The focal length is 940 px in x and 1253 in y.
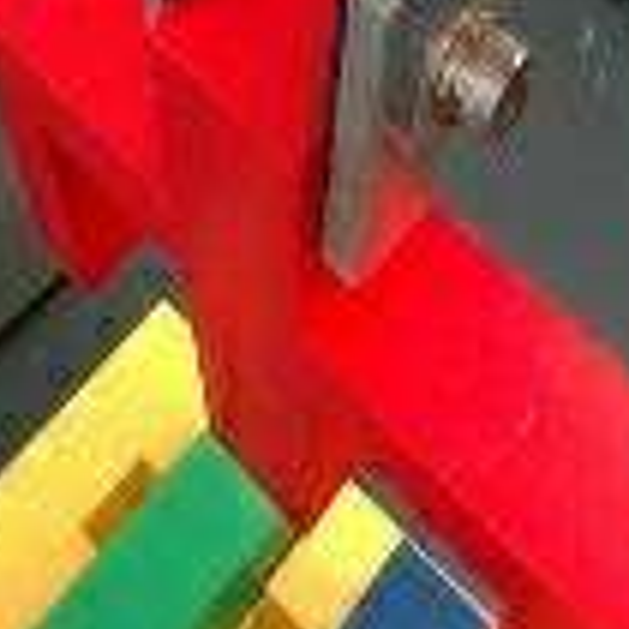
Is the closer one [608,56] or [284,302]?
[284,302]

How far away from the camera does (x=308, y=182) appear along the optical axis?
13.3cm

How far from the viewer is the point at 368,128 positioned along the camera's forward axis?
12.0 centimetres

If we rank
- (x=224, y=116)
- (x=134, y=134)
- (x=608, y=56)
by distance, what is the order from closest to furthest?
1. (x=224, y=116)
2. (x=134, y=134)
3. (x=608, y=56)

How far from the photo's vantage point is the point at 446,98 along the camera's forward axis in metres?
0.114

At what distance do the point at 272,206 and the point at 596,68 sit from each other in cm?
47.6

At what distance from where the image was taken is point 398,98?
116 millimetres

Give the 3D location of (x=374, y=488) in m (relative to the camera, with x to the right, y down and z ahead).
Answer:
(0.026, 0.058, 0.421)

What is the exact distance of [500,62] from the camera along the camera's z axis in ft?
0.365

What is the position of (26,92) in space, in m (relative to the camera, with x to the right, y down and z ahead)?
(-0.059, -0.034, 0.189)

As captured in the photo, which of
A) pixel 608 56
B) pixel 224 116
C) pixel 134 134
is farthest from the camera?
pixel 608 56

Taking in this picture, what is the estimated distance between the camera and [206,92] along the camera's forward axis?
134 mm

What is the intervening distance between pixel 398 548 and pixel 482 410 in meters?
0.171

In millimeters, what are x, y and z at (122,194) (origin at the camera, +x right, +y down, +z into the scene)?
(-37, -17, 179)

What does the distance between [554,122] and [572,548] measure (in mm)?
427

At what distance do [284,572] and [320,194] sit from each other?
8.55 inches

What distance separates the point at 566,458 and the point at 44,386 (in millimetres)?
332

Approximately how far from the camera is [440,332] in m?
0.156

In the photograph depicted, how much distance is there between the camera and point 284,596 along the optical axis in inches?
13.13

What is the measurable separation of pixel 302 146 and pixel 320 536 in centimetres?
23.1

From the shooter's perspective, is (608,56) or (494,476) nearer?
(494,476)

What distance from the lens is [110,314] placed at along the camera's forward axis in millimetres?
458
